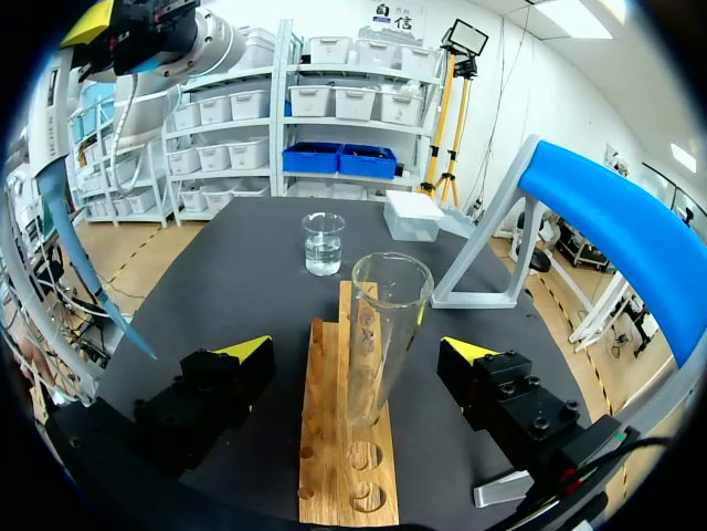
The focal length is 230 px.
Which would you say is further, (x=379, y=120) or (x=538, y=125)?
(x=538, y=125)

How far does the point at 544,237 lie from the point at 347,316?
260.1cm

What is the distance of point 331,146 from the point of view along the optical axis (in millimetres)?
1975

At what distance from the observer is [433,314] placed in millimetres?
319

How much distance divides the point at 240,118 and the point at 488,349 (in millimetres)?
2009

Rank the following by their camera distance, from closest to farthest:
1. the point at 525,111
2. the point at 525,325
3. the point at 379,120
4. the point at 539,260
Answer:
the point at 525,325, the point at 539,260, the point at 379,120, the point at 525,111

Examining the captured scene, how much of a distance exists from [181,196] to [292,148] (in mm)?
1233

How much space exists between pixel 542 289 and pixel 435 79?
1.955m

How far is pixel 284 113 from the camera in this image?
1.439m

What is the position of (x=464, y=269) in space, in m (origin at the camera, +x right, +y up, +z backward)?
(0.145, -0.015, -0.296)

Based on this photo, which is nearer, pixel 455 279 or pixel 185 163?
pixel 455 279

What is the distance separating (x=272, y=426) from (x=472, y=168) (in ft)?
8.507

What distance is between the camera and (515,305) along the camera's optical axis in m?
0.333

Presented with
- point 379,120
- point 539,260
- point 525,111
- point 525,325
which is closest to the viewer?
point 525,325

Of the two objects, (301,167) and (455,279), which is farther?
(301,167)

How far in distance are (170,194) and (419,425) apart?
2554 mm

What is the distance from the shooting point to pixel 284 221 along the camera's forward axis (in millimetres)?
511

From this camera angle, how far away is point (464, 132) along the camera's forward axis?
191.2 cm

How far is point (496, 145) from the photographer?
197.2cm

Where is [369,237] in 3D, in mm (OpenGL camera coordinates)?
(24, 43, -485)

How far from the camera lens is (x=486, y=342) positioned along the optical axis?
0.278 m

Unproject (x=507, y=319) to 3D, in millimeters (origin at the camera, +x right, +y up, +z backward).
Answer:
(243, -99, -313)

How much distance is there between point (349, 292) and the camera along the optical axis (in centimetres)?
22.4
